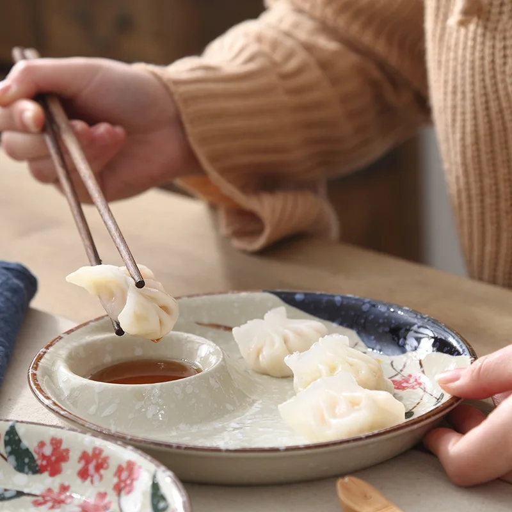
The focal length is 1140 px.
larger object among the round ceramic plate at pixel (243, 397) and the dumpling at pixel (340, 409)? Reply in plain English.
The round ceramic plate, I'd say.
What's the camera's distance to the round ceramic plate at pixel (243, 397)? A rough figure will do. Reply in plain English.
Estimated at 58 cm.
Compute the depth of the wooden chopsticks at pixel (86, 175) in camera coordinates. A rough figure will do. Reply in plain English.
It's roughly 69 cm from the lens.
